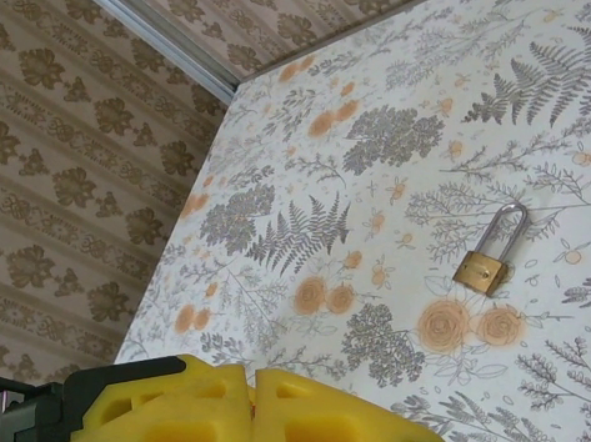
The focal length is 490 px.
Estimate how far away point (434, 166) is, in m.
0.444
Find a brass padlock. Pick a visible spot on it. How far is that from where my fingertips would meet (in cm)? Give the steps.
Where the fingertips would meet: pixel (252, 390), depth ≈ 9.3 cm
Brass padlock: pixel (480, 272), depth ≈ 34.7 cm
Forward = object depth - fingertip depth = 34.7 - 9.3 = 25.4 cm
Right of the fingertips ≈ 16.6 cm
Down from the fingertips ≈ 1.3 cm
Straight-line distance = √(forward² + right² + down²) = √(25.4² + 16.6² + 1.3²) = 30.4 cm
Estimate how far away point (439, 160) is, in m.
0.444
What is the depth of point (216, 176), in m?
0.775
